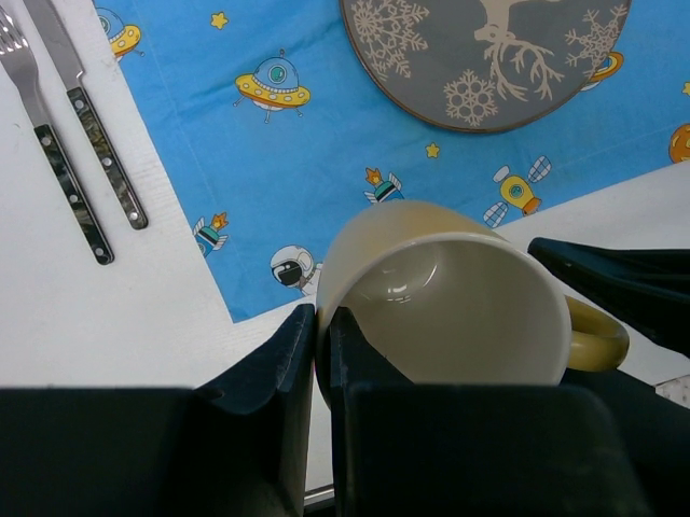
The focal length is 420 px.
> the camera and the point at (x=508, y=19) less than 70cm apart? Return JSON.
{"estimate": true}
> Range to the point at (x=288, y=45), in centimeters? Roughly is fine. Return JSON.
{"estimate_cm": 32}
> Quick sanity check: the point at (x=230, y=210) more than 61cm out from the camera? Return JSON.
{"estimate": false}
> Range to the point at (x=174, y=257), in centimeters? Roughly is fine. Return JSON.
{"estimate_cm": 35}
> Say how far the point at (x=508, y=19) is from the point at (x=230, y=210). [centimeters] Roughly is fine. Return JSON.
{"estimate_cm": 26}
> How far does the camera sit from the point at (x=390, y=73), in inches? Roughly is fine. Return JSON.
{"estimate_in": 12}
